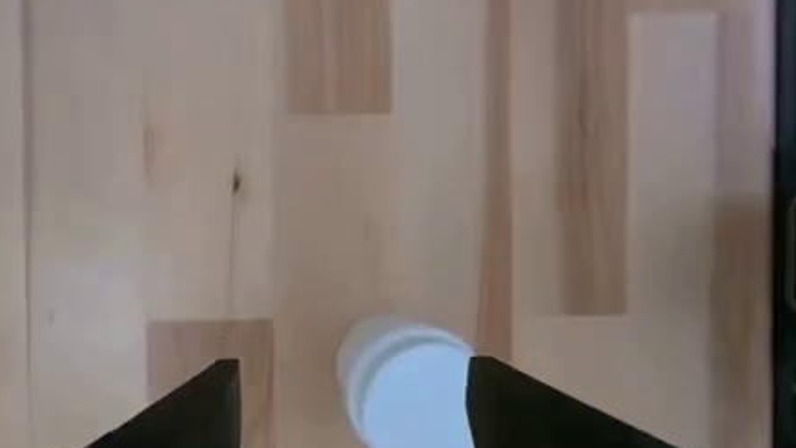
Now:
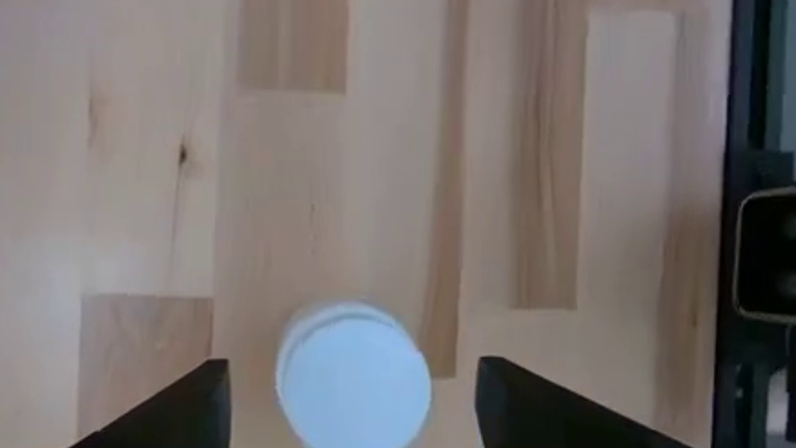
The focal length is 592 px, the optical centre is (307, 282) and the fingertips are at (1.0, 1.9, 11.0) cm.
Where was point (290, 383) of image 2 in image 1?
[365, 407]
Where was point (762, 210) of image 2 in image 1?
out of view
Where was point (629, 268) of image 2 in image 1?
[680, 271]
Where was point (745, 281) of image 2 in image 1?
out of view
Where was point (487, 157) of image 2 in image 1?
[533, 168]
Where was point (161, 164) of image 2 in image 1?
[215, 192]
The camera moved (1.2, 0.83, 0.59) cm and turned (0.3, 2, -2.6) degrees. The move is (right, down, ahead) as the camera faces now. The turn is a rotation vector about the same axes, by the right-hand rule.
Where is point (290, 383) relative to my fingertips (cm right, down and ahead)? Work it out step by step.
Same point in image 1: (365, 407)
Lens distortion: small
Without the rotation = (365, 407) rotated by (-0.3, -2, 2.6) degrees = (338, 412)
Shift in x = 338 − 290 = 48 px
Pixels from centre = 338 − 307 = 31 px
Depth = (focal length × move right − pixels from centre × move ahead) / shift = (592 × 1.2 − 31 × 0.59) / 48 = (710.4 − 18.29) / 48 = 692.11 / 48 = 14.4 cm
Right of the camera = (x − centre x) × depth / focal length = (290 − 307) × 14.4 / 592 = -0.4 cm
Down from the camera = (y − centre y) × depth / focal length = (383 − 282) × 14.4 / 592 = 2.5 cm
From the fingertips = (right, down, depth) − fingertips = (-0.4, 2.5, 14.4) − (1.0, 1.9, 11.0) = (-1.4, 0.6, 3.4) cm
Between the fingers? no
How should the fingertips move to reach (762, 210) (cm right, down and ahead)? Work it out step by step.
Same point in image 1: out of view, so can't triangulate
Depth by eye ≈ 19.5 cm
Right of the camera ≈ 15.2 cm
Down from the camera ≈ -2.4 cm
From the fingertips = (right, down, depth) − fingertips = (15.2, -2.4, 19.5) − (1.0, 1.9, 11.0) = (14.2, -4.3, 8.5) cm
Between the fingers? no
